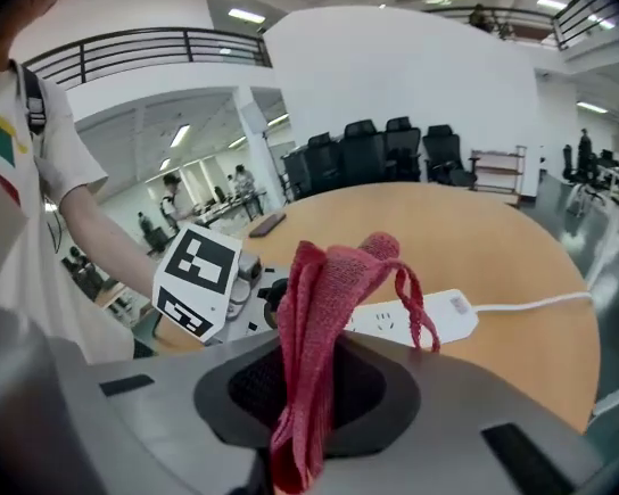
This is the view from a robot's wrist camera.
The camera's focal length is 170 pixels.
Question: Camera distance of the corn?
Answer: I'd need a view that shows the corn, and this one doesn't.

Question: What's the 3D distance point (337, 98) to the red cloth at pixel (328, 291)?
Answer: 323.1 cm

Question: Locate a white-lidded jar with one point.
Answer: The camera can't see the white-lidded jar from here.

